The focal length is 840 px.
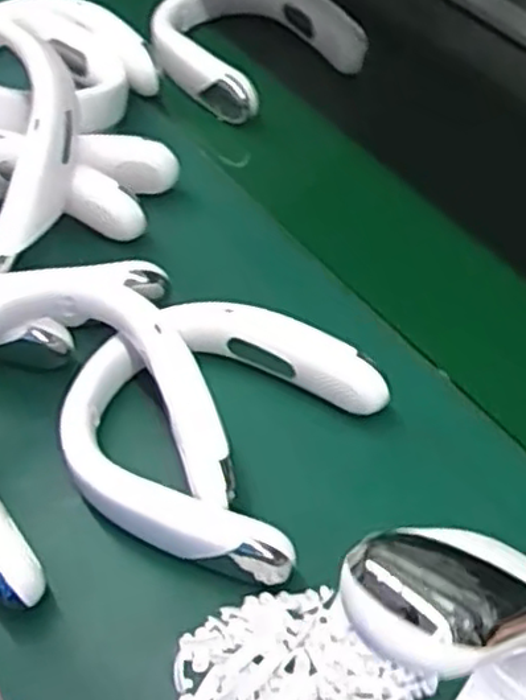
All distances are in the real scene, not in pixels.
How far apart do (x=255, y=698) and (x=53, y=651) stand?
13.4cm

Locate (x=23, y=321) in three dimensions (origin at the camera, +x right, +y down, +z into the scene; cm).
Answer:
(-16.9, -1.8, 60.6)

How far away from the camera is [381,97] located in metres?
1.926

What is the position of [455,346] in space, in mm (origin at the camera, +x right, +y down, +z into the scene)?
(162, -2, 693)

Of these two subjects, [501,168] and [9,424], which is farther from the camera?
[501,168]

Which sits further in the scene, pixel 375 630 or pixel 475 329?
pixel 475 329

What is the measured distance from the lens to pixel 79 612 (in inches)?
21.41

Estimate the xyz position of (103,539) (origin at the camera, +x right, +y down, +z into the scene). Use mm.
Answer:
(-108, 131, 569)

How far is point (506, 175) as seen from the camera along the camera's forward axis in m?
1.938

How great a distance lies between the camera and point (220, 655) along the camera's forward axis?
0.515m

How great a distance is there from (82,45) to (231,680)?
2.132 feet

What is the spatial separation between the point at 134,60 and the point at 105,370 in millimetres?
401

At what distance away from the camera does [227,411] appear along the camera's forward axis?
2.158 ft

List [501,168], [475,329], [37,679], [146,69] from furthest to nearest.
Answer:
[501,168] → [146,69] → [475,329] → [37,679]

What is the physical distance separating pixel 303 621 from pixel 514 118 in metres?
1.582

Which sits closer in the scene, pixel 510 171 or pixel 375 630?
pixel 375 630

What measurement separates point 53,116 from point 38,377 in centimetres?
20.5

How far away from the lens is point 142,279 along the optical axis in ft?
2.212

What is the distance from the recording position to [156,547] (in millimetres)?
558

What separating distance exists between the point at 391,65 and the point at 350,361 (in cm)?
143.2

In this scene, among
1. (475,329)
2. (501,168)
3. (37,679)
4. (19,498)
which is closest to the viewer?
(37,679)

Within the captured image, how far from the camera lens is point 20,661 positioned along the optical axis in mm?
524

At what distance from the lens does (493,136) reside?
1906 millimetres
